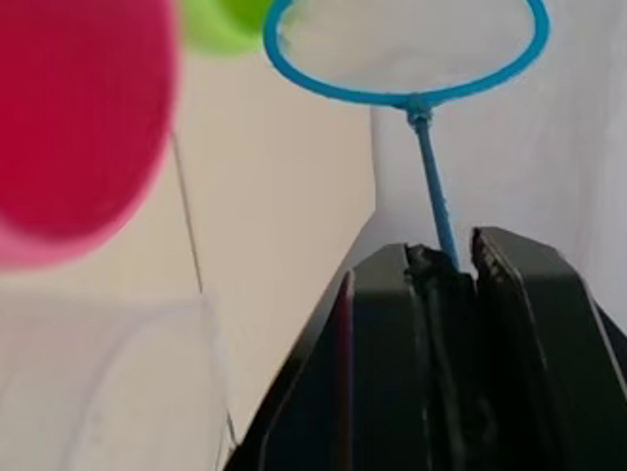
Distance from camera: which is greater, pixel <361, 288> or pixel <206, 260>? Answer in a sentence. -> Pixel <206, 260> is further away.
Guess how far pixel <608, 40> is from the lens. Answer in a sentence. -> Pixel <608, 40> sits about 68 cm away.
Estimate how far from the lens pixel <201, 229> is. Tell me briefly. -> About 45 cm from the camera.
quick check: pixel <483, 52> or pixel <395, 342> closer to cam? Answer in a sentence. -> Pixel <395, 342> is closer.
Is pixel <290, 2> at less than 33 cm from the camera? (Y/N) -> Y
